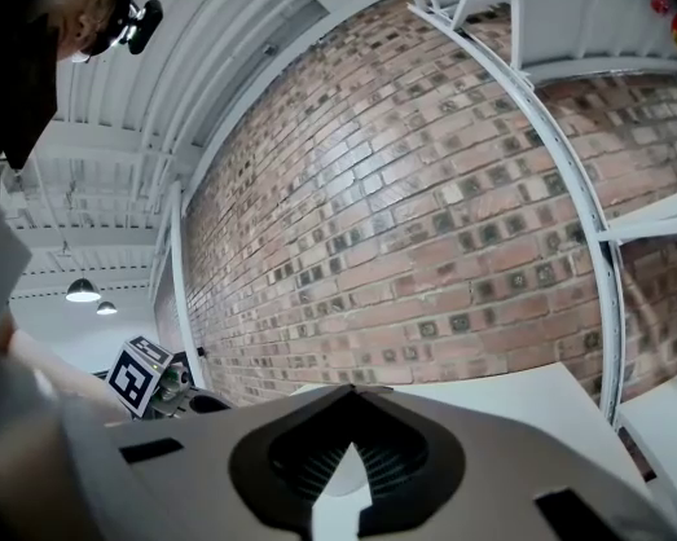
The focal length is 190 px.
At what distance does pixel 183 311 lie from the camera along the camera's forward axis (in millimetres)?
1373

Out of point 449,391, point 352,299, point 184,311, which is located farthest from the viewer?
point 184,311

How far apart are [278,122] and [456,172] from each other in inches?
34.10

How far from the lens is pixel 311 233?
2.257ft

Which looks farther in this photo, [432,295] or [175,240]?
[175,240]

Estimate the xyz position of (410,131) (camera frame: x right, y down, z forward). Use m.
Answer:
(0.197, -0.399, 0.475)

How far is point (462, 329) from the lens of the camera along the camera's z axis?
40.0cm

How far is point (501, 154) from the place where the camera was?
342 millimetres

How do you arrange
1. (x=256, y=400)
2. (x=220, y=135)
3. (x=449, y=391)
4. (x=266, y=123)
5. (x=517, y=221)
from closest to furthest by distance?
(x=517, y=221)
(x=449, y=391)
(x=266, y=123)
(x=256, y=400)
(x=220, y=135)

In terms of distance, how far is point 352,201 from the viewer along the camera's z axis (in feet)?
1.92

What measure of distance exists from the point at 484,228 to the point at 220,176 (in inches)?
60.50

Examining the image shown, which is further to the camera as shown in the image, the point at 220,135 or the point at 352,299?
the point at 220,135

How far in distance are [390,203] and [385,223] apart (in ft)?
0.18

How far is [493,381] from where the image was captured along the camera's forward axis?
1.077ft

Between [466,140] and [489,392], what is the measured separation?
1.962 feet

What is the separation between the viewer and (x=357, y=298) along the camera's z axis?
574mm

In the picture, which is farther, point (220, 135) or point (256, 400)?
point (220, 135)

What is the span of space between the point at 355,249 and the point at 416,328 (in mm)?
284

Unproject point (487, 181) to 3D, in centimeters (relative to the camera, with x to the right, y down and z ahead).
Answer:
(34.2, -21.6, 36.8)

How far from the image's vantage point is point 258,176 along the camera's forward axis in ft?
2.99

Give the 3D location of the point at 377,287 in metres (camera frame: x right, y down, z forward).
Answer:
(0.109, 0.048, 0.538)

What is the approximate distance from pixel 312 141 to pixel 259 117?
0.59 metres

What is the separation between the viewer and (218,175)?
1249 mm
